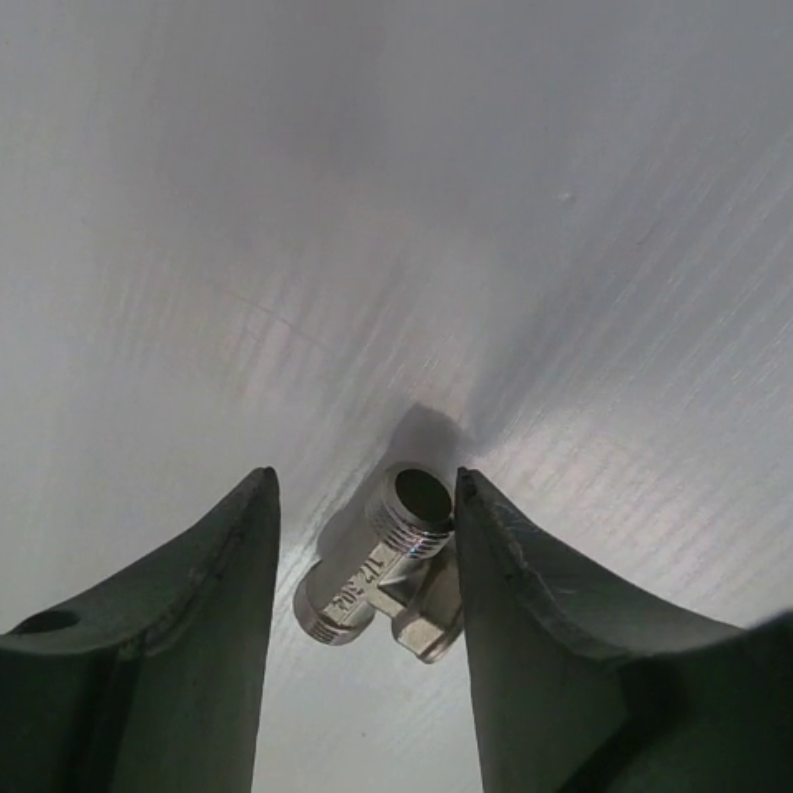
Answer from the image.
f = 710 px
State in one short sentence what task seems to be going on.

A gripper seems to be about to pick up a metal pipe fitting.

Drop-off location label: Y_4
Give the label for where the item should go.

The item should go to Y_4.

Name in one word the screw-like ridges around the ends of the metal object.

Threads

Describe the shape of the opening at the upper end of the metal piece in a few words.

Round, like a circle

